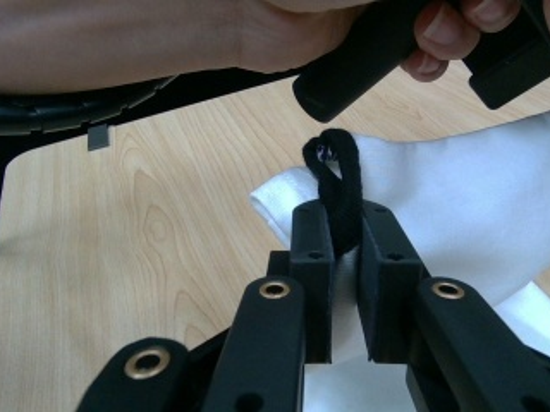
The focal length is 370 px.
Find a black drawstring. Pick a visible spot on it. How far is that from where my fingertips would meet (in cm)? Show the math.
Where the fingertips would meet: pixel (333, 227), depth: about 11.2 cm
Black drawstring: pixel (330, 148), depth: about 11.3 cm
Forward = object depth - fingertip depth = 11.3 - 11.2 = 0.1 cm
Right of the fingertips: about -0.1 cm
Down from the fingertips: about -2.4 cm
Straight-line distance = sqrt(forward^2 + right^2 + down^2) = sqrt(0.1^2 + (-0.1)^2 + (-2.4)^2) = 2.4 cm
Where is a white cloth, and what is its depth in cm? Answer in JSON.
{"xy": [497, 193], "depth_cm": 12.0}
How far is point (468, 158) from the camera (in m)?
0.127
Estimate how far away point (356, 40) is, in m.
0.131
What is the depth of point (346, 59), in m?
0.136
